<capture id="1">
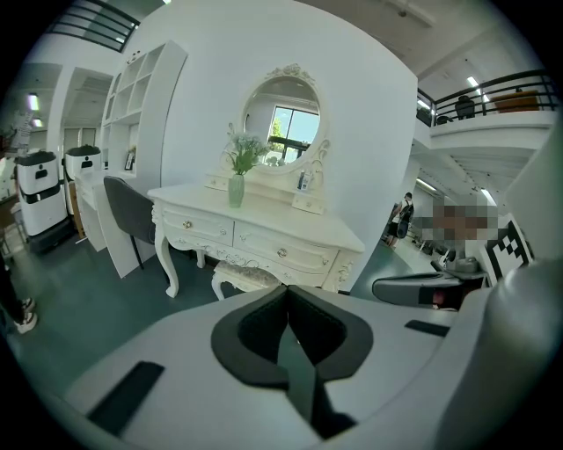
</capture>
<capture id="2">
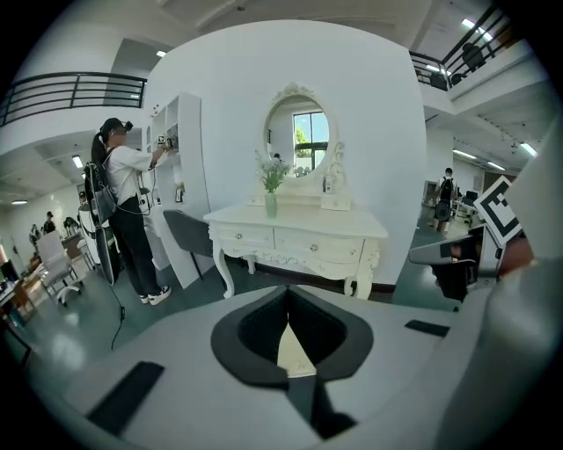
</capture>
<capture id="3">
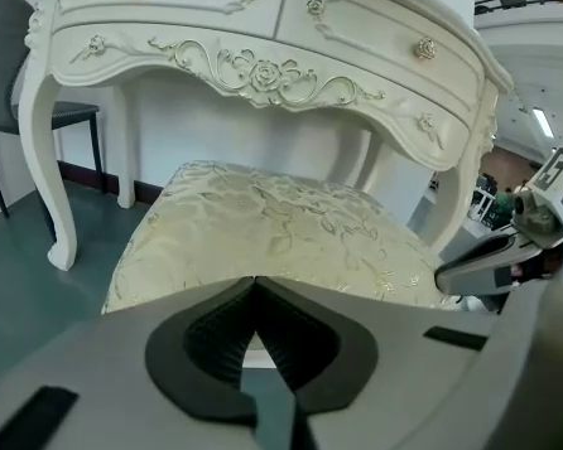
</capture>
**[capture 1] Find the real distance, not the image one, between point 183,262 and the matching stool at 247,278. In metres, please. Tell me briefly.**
0.855 meters

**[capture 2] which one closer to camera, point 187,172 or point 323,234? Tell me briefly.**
Point 323,234.

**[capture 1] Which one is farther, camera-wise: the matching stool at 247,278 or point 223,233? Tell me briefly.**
I think the matching stool at 247,278.

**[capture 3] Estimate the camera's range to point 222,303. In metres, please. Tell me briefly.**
Around 0.080 meters.

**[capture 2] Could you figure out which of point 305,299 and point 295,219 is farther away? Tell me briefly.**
Point 295,219 is farther.

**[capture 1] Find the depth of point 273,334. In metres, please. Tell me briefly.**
I'd say 0.077 meters.

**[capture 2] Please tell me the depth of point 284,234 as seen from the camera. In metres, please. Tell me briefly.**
The camera is 0.618 meters from point 284,234.

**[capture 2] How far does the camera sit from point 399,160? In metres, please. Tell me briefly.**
The camera is 0.650 meters from point 399,160.

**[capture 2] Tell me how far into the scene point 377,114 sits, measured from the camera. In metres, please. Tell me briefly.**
It's about 0.595 meters away.

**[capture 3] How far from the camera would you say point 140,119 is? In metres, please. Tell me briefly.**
Around 0.517 meters.

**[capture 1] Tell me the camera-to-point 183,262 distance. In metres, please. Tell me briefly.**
Around 1.035 meters.

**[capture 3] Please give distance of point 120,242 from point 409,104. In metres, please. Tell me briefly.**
They're about 0.840 meters apart.

